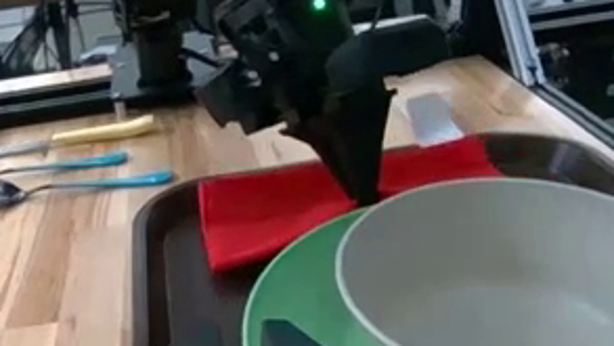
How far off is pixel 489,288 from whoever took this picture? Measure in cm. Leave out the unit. 42.7
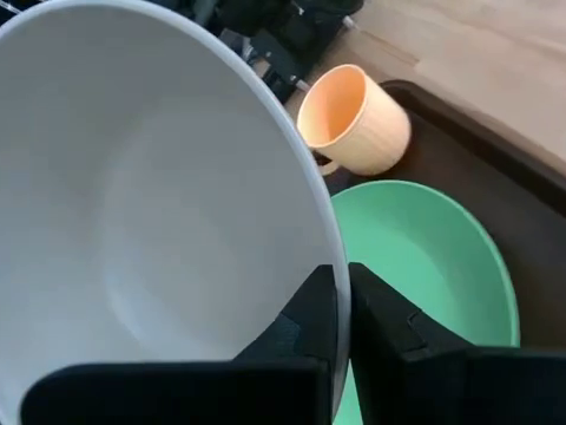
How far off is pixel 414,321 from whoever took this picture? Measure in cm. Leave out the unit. 6.8
